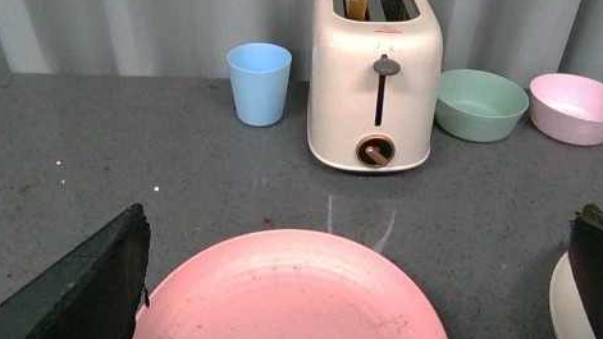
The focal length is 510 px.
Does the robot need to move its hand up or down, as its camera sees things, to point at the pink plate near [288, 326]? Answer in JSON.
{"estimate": "down"}

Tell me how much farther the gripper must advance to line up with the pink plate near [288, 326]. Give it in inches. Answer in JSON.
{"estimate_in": 7.4}

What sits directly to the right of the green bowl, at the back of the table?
A pink bowl

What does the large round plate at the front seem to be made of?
It seems to be made of plastic.

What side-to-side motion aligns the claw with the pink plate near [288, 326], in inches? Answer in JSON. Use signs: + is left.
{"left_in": 1.1}

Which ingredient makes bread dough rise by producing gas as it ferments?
Yeast

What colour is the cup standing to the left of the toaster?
The cup is light blue.

